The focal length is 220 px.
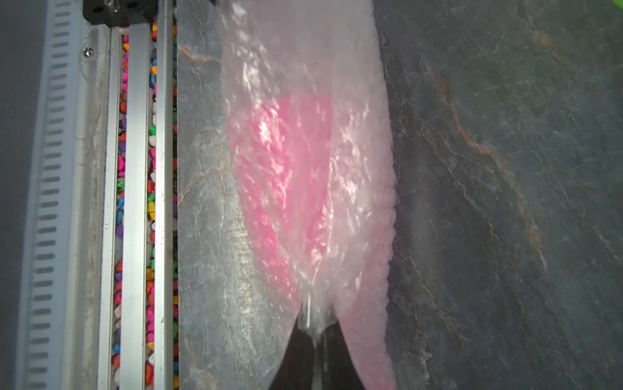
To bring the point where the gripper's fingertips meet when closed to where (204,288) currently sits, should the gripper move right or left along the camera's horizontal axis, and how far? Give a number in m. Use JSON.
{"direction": "left", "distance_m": 0.093}

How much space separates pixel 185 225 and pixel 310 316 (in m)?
0.16

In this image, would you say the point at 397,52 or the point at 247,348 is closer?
the point at 247,348

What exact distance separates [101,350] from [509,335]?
13.22 inches

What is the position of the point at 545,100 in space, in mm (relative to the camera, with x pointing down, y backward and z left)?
(-72, -190, -203)

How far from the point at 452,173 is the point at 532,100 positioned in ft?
0.31

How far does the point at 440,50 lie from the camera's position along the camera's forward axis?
7.91 inches

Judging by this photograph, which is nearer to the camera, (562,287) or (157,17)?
(562,287)

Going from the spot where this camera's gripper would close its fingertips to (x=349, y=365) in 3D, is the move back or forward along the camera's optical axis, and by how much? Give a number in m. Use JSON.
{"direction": "back", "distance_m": 0.031}

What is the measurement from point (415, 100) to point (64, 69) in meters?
0.34

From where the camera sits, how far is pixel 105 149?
0.21 m

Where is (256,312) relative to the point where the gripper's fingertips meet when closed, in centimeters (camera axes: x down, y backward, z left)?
(4.4, -8.6, 4.7)

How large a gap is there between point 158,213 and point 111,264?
0.06 metres

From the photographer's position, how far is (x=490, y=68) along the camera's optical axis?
19.6 centimetres

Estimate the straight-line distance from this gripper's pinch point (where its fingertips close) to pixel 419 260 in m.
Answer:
0.12

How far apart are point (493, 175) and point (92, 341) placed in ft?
1.21

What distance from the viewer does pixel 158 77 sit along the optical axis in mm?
215

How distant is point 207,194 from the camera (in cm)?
19.5

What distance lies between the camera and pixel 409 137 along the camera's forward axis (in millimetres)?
192

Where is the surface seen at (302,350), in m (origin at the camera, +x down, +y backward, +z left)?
(0.048, -0.070, 0.003)

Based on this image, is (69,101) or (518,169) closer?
(518,169)

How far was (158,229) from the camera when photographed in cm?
19.8

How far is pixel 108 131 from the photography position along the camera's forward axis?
21.0 cm

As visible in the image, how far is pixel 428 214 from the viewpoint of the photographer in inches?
7.21

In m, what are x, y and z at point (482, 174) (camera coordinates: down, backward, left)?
(-0.012, -0.185, -0.144)
